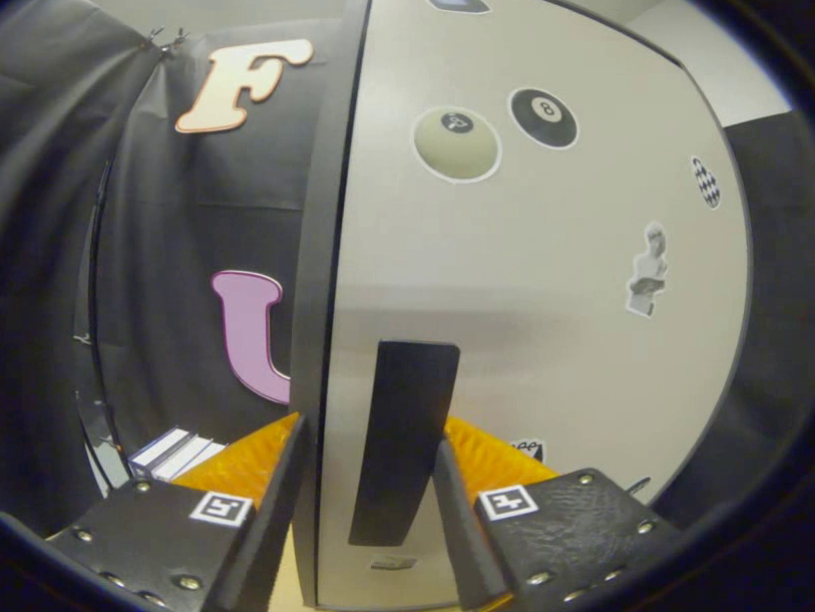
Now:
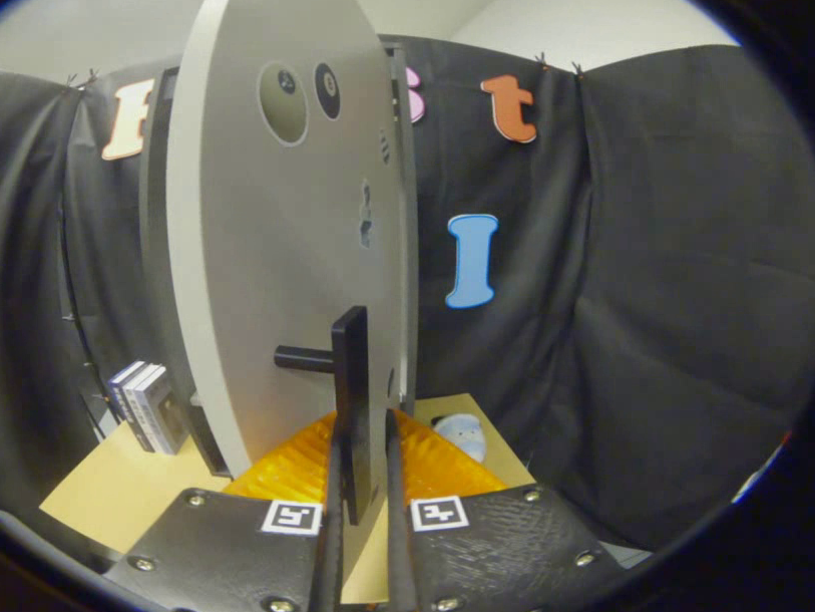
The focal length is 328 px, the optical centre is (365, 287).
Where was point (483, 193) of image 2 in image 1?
hidden
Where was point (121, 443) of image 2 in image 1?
hidden
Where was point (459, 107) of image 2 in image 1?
hidden
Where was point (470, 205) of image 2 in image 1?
hidden
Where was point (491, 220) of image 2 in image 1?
hidden
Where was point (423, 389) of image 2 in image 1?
hidden
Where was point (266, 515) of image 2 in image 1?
on the gripper
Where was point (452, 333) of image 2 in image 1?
hidden
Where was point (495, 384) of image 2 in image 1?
hidden
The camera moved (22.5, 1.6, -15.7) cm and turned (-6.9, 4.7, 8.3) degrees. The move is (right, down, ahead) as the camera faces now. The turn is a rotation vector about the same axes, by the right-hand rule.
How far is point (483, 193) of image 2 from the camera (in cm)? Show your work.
Match in image 1: hidden, so can't triangulate
Depth by eye ~ 85.5 cm
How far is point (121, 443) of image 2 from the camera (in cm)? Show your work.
Match in image 1: hidden, so can't triangulate
Depth by eye ~ 67.8 cm
